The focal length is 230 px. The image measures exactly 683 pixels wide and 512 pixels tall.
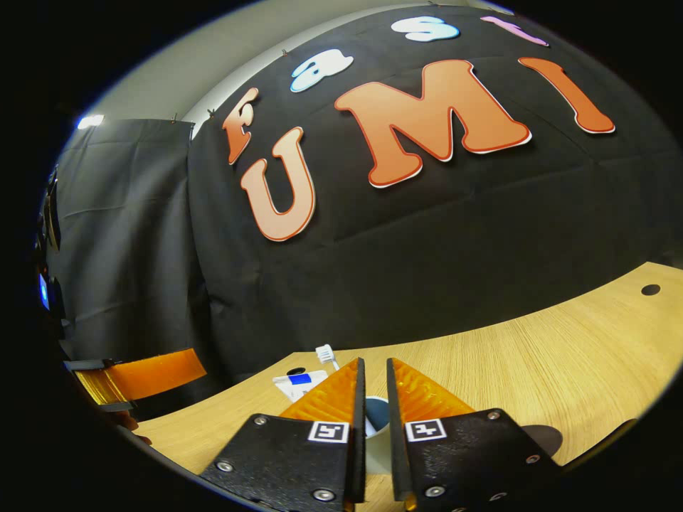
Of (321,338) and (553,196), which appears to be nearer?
(553,196)

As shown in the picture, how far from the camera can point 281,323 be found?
2.358ft

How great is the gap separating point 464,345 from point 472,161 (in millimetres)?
437

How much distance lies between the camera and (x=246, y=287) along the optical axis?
756 millimetres

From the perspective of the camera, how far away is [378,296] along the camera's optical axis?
1.723 feet

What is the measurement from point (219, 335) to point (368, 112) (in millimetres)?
973

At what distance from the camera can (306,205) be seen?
570 mm

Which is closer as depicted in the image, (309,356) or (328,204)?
(328,204)

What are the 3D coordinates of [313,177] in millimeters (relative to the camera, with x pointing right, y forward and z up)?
(-75, 542, 225)

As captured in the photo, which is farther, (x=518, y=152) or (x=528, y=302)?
(x=528, y=302)

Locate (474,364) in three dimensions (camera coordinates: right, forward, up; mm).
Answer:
(238, 319, -227)

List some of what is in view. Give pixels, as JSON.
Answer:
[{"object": "white cup", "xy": [376, 420]}]

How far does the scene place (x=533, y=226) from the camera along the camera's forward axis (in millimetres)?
321

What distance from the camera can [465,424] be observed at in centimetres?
5.3

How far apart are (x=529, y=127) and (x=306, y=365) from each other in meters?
0.887

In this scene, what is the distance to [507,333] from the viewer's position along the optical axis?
35.7 centimetres

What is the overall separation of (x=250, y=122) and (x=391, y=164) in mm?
605

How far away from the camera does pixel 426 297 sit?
18.42 inches
